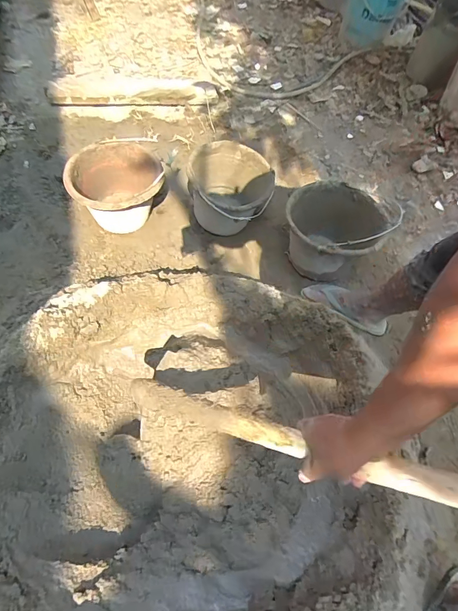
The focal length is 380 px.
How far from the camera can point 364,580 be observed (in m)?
0.630

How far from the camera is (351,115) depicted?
180.2cm

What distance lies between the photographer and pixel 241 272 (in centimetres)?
128.2

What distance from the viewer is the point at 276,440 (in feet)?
1.729

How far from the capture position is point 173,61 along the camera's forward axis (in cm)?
207.7

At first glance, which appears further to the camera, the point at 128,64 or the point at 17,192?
the point at 128,64

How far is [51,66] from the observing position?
6.807 ft

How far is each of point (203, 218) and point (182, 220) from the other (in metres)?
0.084

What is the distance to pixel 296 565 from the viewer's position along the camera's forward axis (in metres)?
0.695

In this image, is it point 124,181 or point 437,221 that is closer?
point 124,181

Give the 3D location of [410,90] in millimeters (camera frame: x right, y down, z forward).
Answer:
(936, -1108, 1933)

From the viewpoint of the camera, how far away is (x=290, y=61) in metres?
2.026

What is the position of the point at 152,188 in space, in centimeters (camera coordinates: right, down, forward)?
(-24.4, -37.2, 120.0)

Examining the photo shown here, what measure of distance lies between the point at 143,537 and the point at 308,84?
2.064 meters

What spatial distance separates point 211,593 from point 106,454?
342mm

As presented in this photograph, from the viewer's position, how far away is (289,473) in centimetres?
74.2

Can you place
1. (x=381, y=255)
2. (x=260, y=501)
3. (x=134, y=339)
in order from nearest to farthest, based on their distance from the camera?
(x=260, y=501) → (x=134, y=339) → (x=381, y=255)

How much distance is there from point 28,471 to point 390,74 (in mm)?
2359

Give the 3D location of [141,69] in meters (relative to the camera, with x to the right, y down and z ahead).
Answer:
(-0.470, -1.268, 2.025)

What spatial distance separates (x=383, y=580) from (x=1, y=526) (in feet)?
2.164

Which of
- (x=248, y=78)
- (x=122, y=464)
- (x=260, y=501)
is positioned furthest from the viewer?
(x=248, y=78)

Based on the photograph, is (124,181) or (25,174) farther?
(25,174)

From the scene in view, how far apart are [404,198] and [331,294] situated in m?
0.707
